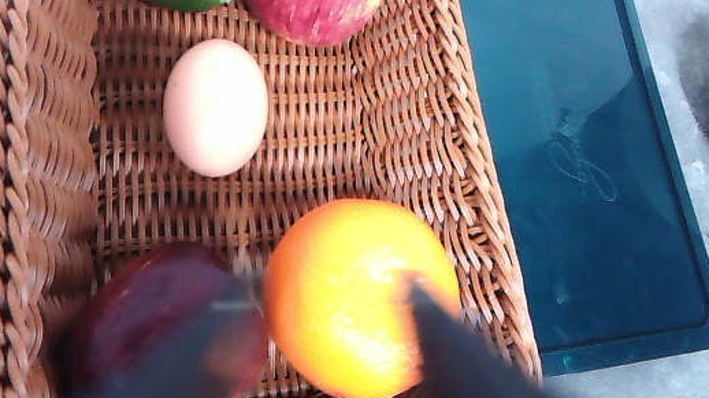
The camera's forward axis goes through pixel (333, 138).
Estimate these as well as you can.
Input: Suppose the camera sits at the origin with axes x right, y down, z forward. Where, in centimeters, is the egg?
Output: (-4.7, -1.9, 25.1)
